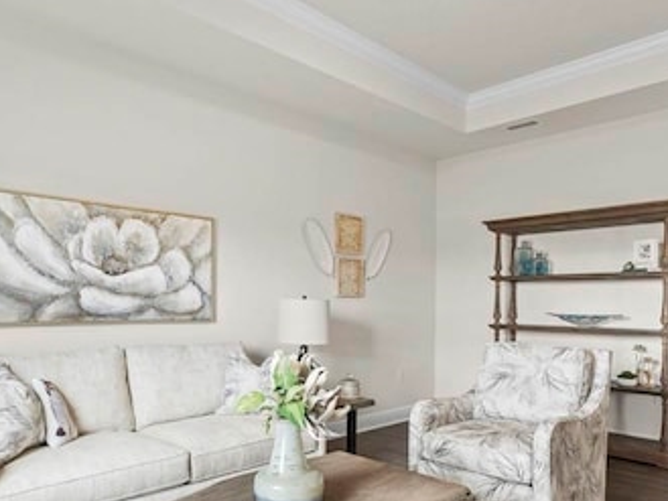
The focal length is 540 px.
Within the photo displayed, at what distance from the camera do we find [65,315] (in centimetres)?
295

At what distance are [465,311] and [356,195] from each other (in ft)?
5.46

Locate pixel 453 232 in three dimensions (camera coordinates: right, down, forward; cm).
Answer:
(117, -15, 582)

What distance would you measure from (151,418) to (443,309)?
11.8ft

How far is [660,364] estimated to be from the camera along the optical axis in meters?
4.50

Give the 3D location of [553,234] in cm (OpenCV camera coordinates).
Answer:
(192, -11, 529)

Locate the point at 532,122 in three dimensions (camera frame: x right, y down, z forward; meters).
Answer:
(1.56, -1.00, 4.82)

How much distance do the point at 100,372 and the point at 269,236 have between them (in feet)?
5.90

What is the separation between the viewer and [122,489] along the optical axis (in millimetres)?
2179

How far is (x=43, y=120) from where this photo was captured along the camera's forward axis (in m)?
2.97

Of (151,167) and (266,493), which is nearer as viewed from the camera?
(266,493)

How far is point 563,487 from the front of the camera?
260 cm

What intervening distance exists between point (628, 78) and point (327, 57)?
2.13 m

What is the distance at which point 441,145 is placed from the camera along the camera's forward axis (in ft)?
17.5

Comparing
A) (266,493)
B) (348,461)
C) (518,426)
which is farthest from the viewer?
(518,426)

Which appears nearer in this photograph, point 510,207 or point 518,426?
point 518,426

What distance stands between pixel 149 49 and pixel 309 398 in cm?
242

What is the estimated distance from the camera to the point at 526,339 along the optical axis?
17.2 feet

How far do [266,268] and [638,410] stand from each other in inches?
127

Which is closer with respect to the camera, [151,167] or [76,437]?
[76,437]

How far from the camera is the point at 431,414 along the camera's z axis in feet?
9.94

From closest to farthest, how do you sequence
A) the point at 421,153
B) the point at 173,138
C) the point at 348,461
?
the point at 348,461
the point at 173,138
the point at 421,153

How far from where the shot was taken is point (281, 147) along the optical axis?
4375 mm
